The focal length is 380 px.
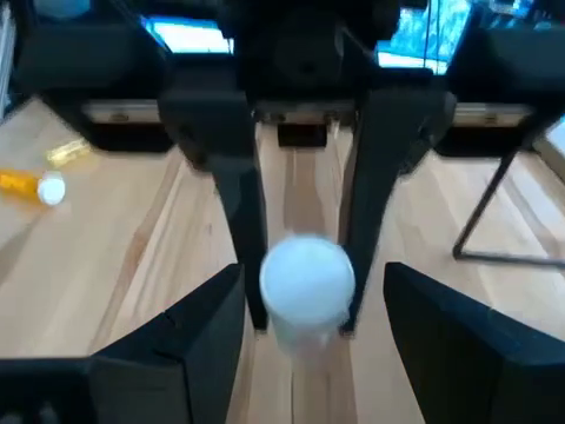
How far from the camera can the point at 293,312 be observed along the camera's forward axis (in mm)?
105

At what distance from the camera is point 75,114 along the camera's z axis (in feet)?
0.42

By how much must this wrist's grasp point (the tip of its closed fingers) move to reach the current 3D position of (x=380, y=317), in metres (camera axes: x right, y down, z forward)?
(0.069, 0.068, 0.204)

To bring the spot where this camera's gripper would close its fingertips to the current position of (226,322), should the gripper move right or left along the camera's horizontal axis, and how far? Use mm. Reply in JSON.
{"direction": "left", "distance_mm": 23}

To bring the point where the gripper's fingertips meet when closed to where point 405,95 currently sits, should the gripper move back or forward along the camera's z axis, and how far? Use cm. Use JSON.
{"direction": "forward", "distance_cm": 1.9}

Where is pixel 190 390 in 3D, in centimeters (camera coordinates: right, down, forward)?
(-1.5, 2.8, 6.0)

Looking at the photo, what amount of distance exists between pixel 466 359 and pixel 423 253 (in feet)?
1.07

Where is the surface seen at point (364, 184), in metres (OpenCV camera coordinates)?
(0.028, -0.009, 0.129)

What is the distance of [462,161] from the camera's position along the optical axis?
523mm

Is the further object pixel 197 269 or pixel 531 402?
pixel 197 269

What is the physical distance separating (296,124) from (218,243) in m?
0.23

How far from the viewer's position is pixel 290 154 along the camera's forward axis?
48.5 cm

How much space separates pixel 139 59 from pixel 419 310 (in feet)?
0.34

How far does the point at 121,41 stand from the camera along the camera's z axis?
11.2cm

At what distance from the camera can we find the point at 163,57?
0.12 meters

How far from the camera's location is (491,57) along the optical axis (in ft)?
0.40

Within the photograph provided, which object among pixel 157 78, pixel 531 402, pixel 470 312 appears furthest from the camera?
pixel 157 78

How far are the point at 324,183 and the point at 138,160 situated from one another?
216 mm

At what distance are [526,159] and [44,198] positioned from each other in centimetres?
61.4

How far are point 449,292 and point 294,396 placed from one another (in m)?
0.20

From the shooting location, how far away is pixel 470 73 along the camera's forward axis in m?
0.13

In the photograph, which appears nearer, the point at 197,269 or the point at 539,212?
the point at 197,269

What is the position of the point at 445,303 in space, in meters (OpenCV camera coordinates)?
(0.034, 0.019, 0.078)

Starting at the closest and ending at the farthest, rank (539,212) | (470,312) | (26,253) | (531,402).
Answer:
1. (531,402)
2. (470,312)
3. (26,253)
4. (539,212)

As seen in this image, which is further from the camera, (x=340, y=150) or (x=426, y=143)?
(x=340, y=150)

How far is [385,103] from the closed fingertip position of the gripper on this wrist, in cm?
6.2

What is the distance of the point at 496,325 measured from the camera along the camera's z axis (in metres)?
0.07
